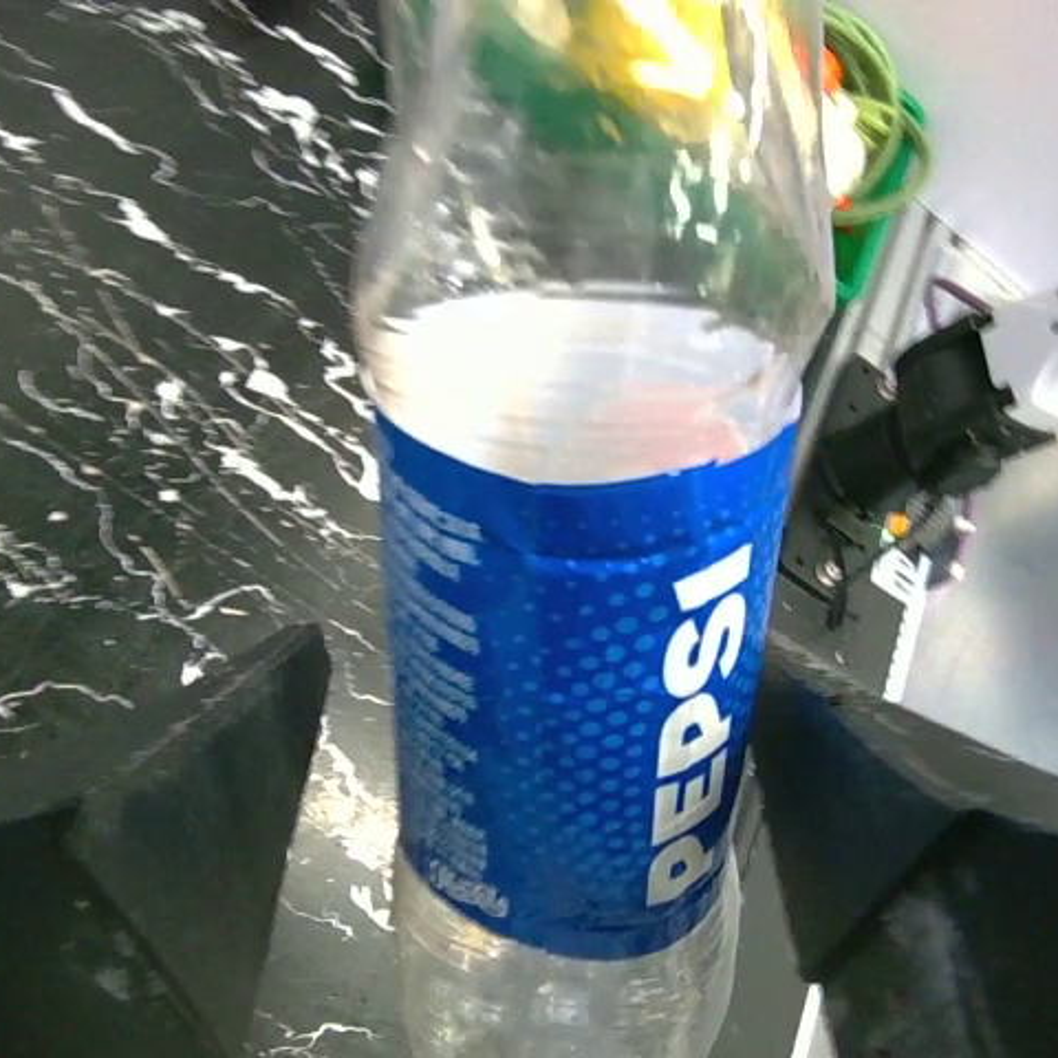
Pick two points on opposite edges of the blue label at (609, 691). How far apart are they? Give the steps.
Real size ≈ 4.7 cm
Opposite edges: (395, 688), (754, 694)
Apparent size = √((754 - 395)² + (694 - 688)²) = 359 px
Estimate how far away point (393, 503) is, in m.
0.098
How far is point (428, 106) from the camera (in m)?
0.085
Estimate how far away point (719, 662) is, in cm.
9.9
